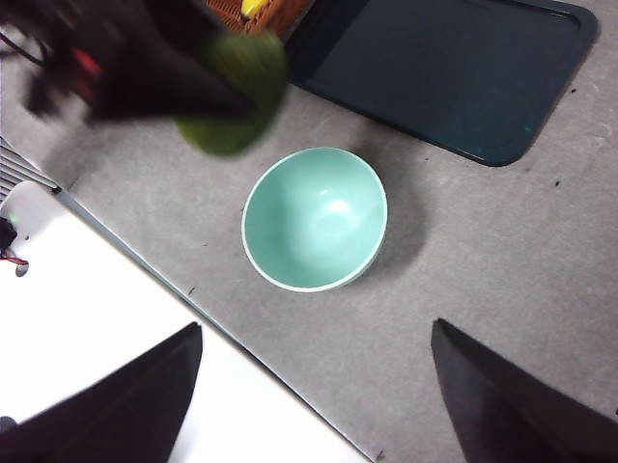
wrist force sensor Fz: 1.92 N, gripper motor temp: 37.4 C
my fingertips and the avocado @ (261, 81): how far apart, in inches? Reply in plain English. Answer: Close to 6in.
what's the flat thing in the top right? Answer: A black tray
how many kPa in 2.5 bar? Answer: 2.5 bar is 250 kPa.
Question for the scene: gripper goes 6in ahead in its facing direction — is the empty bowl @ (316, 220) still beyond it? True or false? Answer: True.
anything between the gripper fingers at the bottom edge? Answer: No, nothing between them
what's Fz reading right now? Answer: The wrist force sensor reads 1.92 N on Fz.
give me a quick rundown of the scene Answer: A mint green bowl sits on a grey surface, with a black tray up and to its right and part of an orange-brown container with something yellow in it at the top edge. A blurry dark shape, likely another gripper, has a round green item at upper left. Two dark gripper fingers show at the bottom, and there's a white area at lower left.
